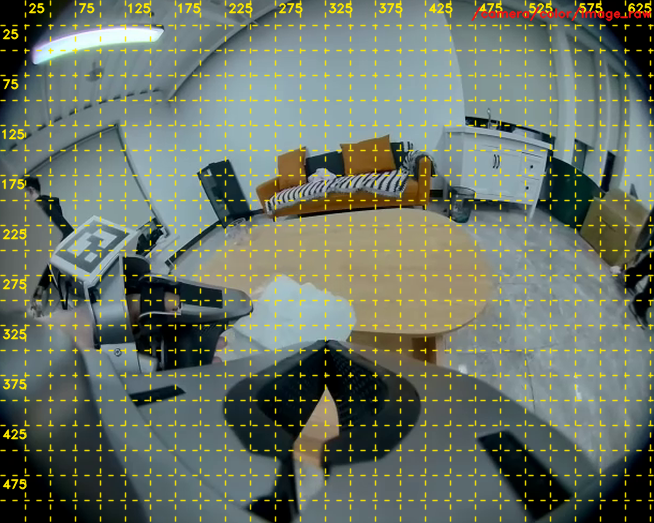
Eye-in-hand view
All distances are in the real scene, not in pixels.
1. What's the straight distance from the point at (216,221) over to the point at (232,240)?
Approx. 287cm
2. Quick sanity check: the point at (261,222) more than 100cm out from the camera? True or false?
True
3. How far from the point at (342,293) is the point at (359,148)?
Approx. 167cm
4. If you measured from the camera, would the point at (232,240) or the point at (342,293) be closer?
The point at (342,293)
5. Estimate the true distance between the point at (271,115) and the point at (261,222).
Approx. 147cm
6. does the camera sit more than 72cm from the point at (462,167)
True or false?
True
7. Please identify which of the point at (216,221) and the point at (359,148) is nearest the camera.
The point at (359,148)
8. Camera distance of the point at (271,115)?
Approx. 154cm
